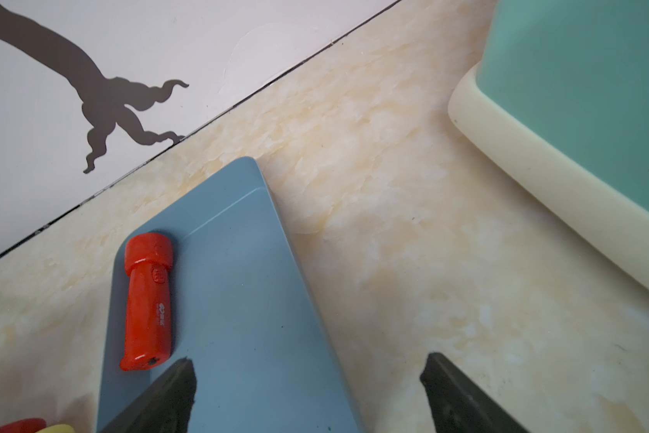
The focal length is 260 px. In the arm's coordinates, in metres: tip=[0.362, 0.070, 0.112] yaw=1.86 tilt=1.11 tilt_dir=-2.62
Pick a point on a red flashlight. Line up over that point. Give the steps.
Red flashlight: pixel (147, 257)
Going straight down, the gripper lands at: (375, 393)
Offset right in the picture ≈ -0.211 m
Offset up in the picture ≈ 0.113 m
Picture right, in the arm's axes = (cos(yaw), sin(yaw)) = (cos(1.86), sin(1.86)) = (-0.285, 0.958)
Picture up, in the arm's axes = (-sin(yaw), cos(yaw)) = (-0.958, -0.285)
Move = offset right × picture right + offset up × picture up = -0.211 × (-0.285, 0.958) + 0.113 × (-0.958, -0.285) = (-0.048, -0.234) m
New position = tip + move = (0.362, 0.070) + (-0.048, -0.234) = (0.314, -0.164) m
Distance to move = √((-0.048)² + (-0.234)²) = 0.239 m
Already lined up (within 0.02 m)? 0.239 ≥ 0.02, so no
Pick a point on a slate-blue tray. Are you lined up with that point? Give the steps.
Slate-blue tray: pixel (274, 408)
Going straight down, the gripper lands at: (375, 393)
Offset right in the picture ≈ -0.074 m
Offset up in the picture ≈ -0.008 m
Picture right, in the arm's axes = (cos(yaw), sin(yaw)) = (cos(1.86), sin(1.86)) = (-0.285, 0.958)
Picture up, in the arm's axes = (-sin(yaw), cos(yaw)) = (-0.958, -0.285)
Move = offset right × picture right + offset up × picture up = -0.074 × (-0.285, 0.958) + (-0.008) × (-0.958, -0.285) = (0.029, -0.069) m
New position = tip + move = (0.362, 0.070) + (0.029, -0.069) = (0.391, 0.001) m
Distance to move = √(0.029² + (-0.069)²) = 0.075 m
Lined up (within 0.02 m)? 0.075 ≥ 0.02, so no
